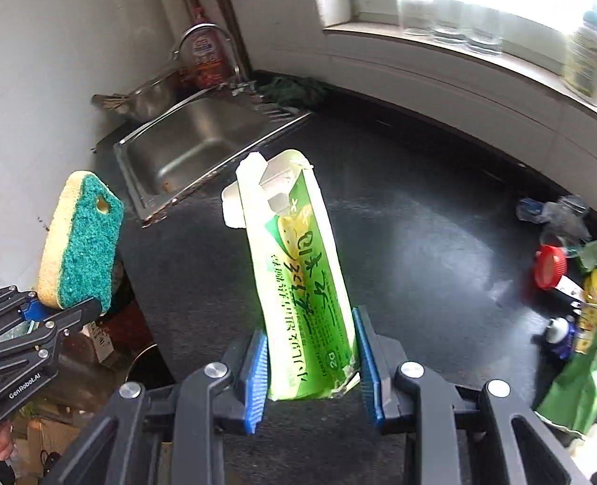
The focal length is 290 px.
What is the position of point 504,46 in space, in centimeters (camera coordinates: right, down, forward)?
(31.1, -30.6, 28.3)

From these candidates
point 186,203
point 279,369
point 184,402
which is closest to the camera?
point 184,402

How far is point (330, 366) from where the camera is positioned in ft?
0.347

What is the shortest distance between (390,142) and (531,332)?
0.368 m

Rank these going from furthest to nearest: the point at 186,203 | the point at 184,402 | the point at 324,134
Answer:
1. the point at 324,134
2. the point at 186,203
3. the point at 184,402

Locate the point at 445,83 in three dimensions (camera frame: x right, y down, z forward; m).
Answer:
(0.221, -0.244, 0.353)

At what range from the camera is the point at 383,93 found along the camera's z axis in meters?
0.467

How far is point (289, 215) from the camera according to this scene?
0.150 metres

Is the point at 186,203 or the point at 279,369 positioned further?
the point at 186,203

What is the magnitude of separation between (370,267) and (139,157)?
744 millimetres

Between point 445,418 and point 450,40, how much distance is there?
478 millimetres

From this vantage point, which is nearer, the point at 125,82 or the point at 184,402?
the point at 184,402

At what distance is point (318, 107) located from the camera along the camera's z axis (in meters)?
0.578

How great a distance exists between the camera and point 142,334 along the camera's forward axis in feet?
3.663

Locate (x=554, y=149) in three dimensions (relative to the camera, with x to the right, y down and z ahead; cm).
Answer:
(34.6, -12.9, 26.4)

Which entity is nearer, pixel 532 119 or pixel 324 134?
pixel 532 119

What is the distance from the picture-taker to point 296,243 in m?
0.141

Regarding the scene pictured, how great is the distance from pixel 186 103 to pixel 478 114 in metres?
0.796

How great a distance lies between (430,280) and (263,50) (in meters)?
0.706

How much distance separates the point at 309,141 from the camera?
502mm

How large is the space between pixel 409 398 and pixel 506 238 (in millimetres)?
336

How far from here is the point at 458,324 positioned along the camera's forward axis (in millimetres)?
258

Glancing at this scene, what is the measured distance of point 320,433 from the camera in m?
0.224
